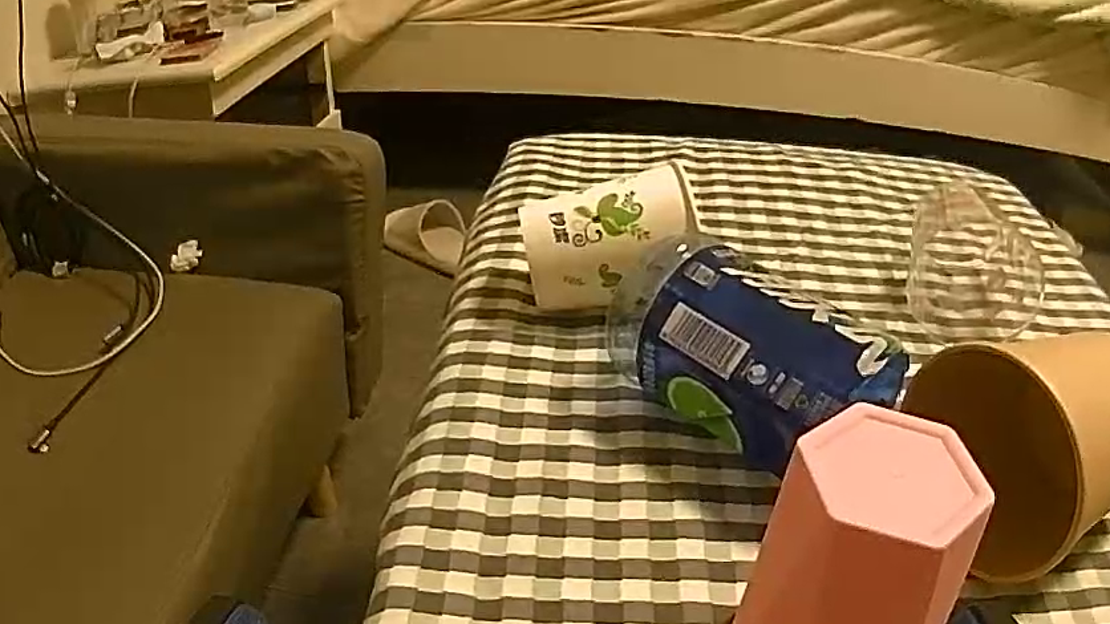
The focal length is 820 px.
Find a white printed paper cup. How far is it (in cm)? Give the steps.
Pixel: (600, 248)
Opposite edges: (527, 270), (696, 219)
Size in pixels = sqrt((696 - 527)^2 + (270 - 219)^2) = 177 px
True size ≈ 8.1 cm
Distance from the camera = focal length * true size / size in pixels = 820 * 8.1 / 177 = 37.5 cm
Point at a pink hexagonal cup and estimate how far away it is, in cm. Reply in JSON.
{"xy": [845, 586], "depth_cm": 18.7}
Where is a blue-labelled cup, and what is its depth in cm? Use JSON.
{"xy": [746, 368], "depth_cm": 29.6}
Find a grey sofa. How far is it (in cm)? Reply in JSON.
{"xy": [136, 483], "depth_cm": 57.6}
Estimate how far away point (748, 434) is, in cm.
30.6
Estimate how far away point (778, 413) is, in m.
0.289
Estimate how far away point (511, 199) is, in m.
0.505
